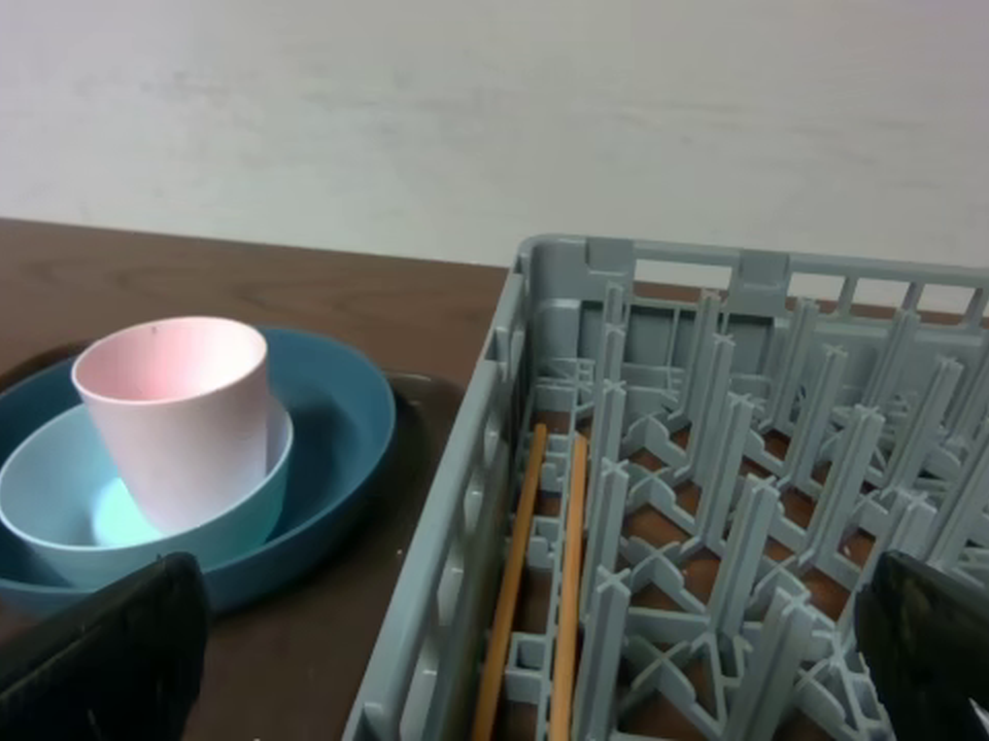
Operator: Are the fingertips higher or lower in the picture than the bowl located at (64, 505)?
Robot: lower
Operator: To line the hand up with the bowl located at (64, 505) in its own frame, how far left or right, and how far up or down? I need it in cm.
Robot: left by 21.2, down by 11.2
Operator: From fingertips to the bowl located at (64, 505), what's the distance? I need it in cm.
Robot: 29.8
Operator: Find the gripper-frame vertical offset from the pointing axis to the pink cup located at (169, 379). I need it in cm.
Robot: down by 6.4
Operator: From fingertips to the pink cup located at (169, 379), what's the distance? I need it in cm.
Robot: 27.7
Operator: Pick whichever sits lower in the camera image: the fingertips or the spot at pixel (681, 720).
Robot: the spot at pixel (681, 720)
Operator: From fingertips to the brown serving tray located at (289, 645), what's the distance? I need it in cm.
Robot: 21.4
